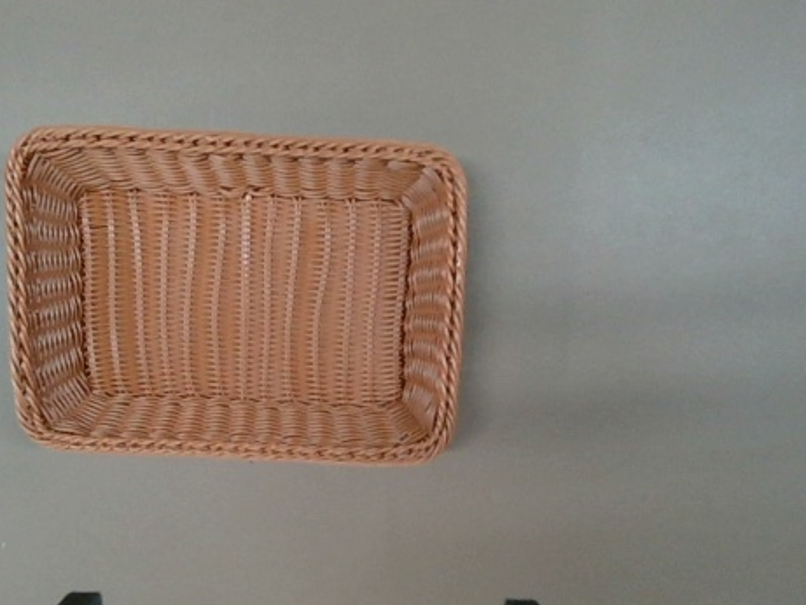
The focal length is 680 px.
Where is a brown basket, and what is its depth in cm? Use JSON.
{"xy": [229, 294], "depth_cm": 57.5}
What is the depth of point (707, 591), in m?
0.628
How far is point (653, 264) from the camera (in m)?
0.581
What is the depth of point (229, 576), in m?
0.618
